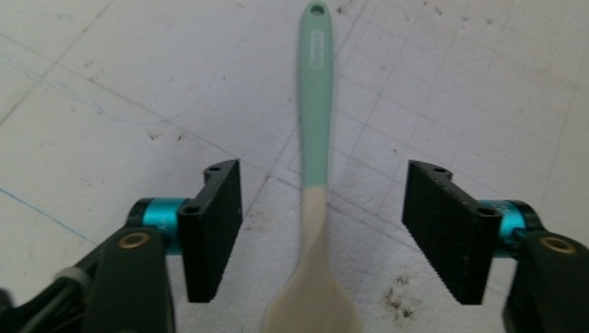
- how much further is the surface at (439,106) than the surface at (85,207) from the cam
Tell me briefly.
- The range offset of the surface at (439,106) beyond the surface at (85,207) is 1 inch.
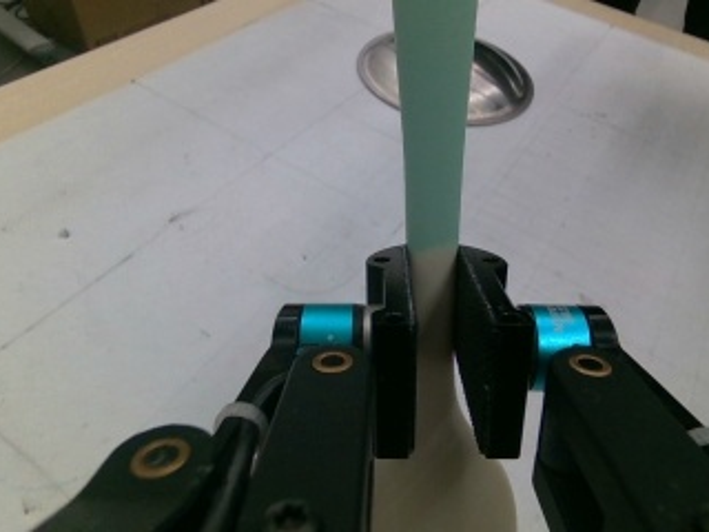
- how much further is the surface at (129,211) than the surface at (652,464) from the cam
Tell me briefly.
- The range offset of the surface at (129,211) beyond the surface at (652,464) is 9 inches.
